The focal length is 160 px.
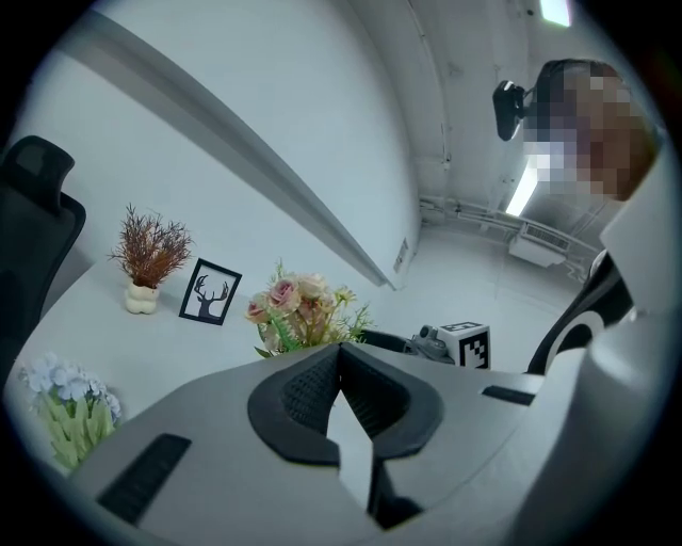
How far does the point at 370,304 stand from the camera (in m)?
2.46

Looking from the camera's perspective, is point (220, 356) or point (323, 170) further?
point (323, 170)

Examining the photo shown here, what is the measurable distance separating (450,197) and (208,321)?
319.0cm

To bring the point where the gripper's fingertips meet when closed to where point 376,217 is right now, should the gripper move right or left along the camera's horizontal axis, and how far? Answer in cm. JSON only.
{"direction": "right", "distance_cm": 36.7}

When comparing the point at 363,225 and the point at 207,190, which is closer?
the point at 207,190

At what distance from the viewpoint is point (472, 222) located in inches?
96.22

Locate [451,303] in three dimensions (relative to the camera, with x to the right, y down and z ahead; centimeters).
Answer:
(198.7, 62.1, 246.7)

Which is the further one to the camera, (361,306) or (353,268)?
(361,306)

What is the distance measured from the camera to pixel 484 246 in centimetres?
243.8

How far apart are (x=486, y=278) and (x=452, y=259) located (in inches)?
28.56

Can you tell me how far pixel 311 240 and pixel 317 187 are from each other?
1.349 ft

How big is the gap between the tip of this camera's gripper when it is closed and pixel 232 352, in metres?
0.47

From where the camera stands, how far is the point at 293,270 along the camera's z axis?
3.679 ft

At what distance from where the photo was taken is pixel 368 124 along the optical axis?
39.99 inches

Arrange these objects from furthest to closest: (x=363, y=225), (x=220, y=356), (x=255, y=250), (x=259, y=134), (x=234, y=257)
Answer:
(x=363, y=225), (x=255, y=250), (x=234, y=257), (x=259, y=134), (x=220, y=356)

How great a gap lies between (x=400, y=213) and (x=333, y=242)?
116.7 cm

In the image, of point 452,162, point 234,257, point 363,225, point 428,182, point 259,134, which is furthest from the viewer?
point 428,182

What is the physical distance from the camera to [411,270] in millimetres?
3001

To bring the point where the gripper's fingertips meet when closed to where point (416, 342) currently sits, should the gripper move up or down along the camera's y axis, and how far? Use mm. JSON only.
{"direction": "down", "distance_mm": 63}

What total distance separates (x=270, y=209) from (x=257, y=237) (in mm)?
176

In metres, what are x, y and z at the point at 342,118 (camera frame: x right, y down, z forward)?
(0.025, -0.979, 0.825)

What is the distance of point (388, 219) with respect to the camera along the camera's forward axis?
1759 mm

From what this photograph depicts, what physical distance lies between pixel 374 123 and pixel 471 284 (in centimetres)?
288.6

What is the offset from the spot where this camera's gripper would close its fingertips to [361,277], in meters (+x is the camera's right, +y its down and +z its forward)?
(0.278, 0.064, 1.868)

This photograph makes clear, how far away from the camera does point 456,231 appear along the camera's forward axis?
2.79 meters

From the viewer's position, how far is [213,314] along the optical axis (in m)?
0.45

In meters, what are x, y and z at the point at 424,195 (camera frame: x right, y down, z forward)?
(1.460, -1.238, 2.407)
